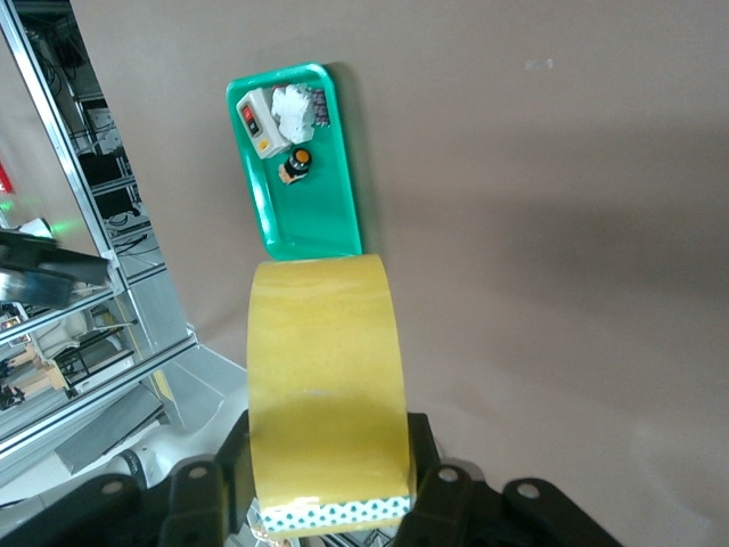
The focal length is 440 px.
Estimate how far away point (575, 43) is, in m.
0.427
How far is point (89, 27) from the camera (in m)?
1.062
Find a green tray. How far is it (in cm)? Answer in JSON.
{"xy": [308, 217], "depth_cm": 80.3}
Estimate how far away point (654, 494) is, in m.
0.577
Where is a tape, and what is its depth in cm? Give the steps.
Location: (330, 447)
Edges: (249, 402), (404, 389)
Size in the image = √((404 - 249)² + (402 - 389)²) = 156 px
Actual size ≈ 4.8 cm
Depth = focal length × actual size / size in the image = 440 × 4.8 / 156 = 13.5 cm
